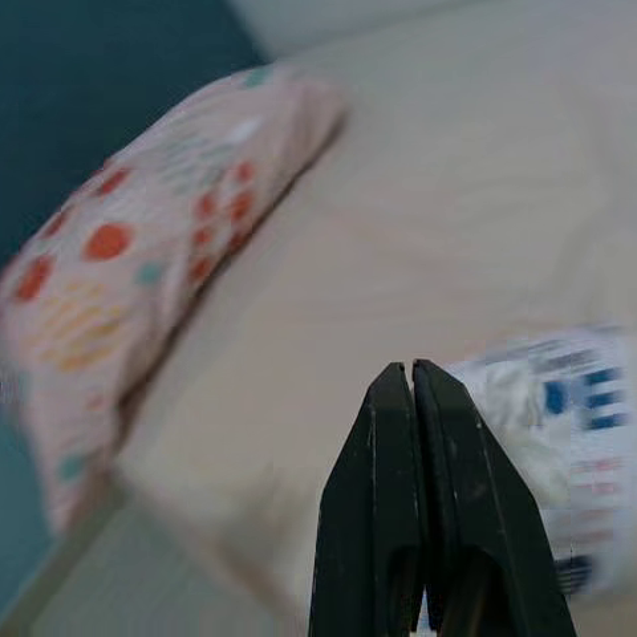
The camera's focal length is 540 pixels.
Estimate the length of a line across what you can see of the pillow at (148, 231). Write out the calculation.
True size ~ 55.9 cm
Endpoints: (22, 425), (254, 69)
Size in the image = sqrt((254 - 22)**2 + (425 - 69)**2) = 425 px
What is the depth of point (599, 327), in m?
0.375
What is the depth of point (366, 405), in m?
0.091
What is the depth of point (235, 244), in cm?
72.8
